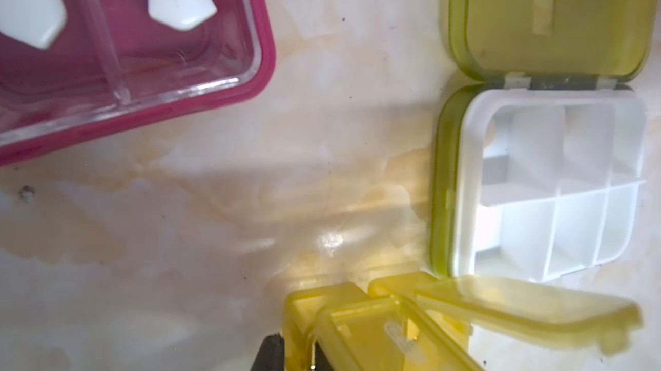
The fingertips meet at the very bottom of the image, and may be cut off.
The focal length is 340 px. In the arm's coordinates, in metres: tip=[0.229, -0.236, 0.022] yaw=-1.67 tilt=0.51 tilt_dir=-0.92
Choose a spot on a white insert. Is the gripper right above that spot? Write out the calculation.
White insert: at (549, 181)
Where the gripper would land: (293, 359)
Gap right in the picture ≈ 0.094 m
Gap up in the picture ≈ 0.042 m
Picture right, in the arm's axes = (cos(yaw), sin(yaw)) = (cos(-1.67), sin(-1.67)) = (-0.099, -0.995)
Picture up, in the arm's axes = (-sin(yaw), cos(yaw)) = (0.995, -0.099)
Move = gap right × picture right + gap up × picture up = 0.094 × (-0.099, -0.995) + 0.042 × (0.995, -0.099) = (0.032, -0.098) m
Target = tip + move = (0.229, -0.236) + (0.032, -0.098) = (0.261, -0.334) m
Length of the move = √(0.032² + (-0.098)²) = 0.103 m
Lined up (within 0.02 m)? 0.103 ≥ 0.02, so no
